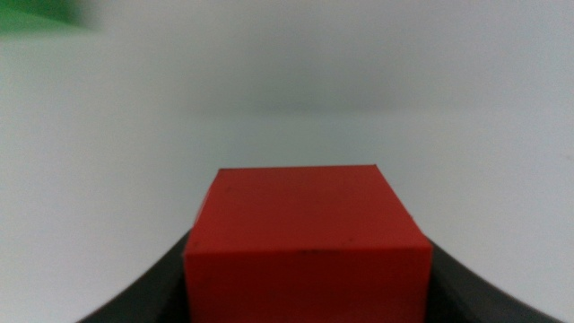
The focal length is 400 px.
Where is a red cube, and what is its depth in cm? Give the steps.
Pixel: (309, 249)
Edge pixels: (186, 246), (429, 243)
Size in pixels = sqrt((429 - 186)^2 + (246 - 243)^2) = 243 px
Actual size ≈ 5.8 cm
Depth = focal length * actual size / size in pixels = 400 * 5.8 / 243 = 9.5 cm
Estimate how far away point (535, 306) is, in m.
0.214
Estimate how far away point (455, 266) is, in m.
0.100
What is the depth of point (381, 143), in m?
0.200
